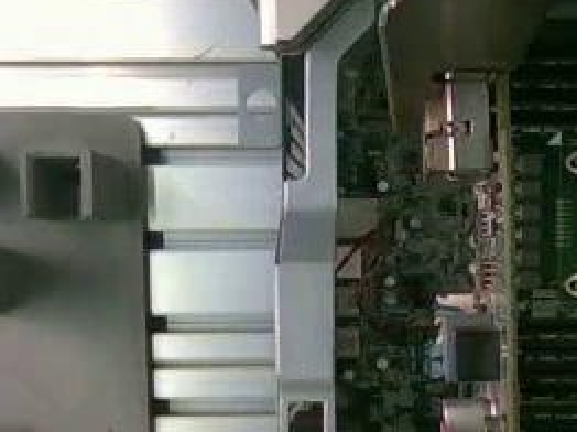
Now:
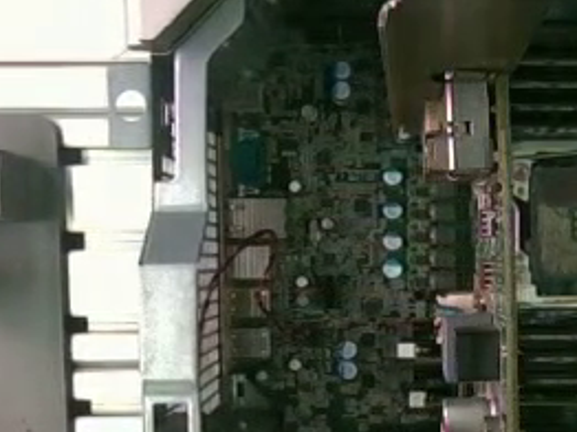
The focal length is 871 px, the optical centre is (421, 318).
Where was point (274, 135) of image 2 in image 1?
[359, 135]
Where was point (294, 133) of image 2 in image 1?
[380, 133]
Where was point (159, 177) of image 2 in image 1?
[286, 176]
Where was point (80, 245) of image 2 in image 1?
[160, 245]
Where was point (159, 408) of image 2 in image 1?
[293, 407]
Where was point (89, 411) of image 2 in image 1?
[168, 410]
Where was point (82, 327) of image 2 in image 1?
[162, 326]
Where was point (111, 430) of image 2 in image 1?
[192, 429]
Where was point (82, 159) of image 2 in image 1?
[162, 159]
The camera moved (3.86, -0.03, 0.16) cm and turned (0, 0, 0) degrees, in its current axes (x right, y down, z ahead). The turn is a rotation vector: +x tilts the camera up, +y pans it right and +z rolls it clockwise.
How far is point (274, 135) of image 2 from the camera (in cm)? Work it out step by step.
In image 1: (359, 135)
Lens distortion: small
Corrected for the turn = (359, 135) rotated by (0, 0, 0) degrees = (359, 135)
Parallax in x = 359 − 274 = 85 px
Pixels from centre = 359 − 421 = -62 px
Depth = (focal length × move right − pixels from centre × move ahead) / parallax = (871 × 3.86 − (-62) × 0.16) / 85 = (3362.06 − (-9.92)) / 85 = 3371.98 / 85 = 39.7 cm
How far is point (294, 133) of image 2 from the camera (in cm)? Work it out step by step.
In image 1: (380, 133)
Lens distortion: small
Corrected for the turn = (380, 133) rotated by (0, 0, 0) degrees = (380, 133)
Parallax in x = 380 − 294 = 86 px
Pixels from centre = 380 − 421 = -41 px
Depth = (focal length × move right − pixels from centre × move ahead) / parallax = (871 × 3.86 − (-41) × 0.16) / 86 = (3362.06 − (-6.56)) / 86 = 3368.62 / 86 = 39.2 cm
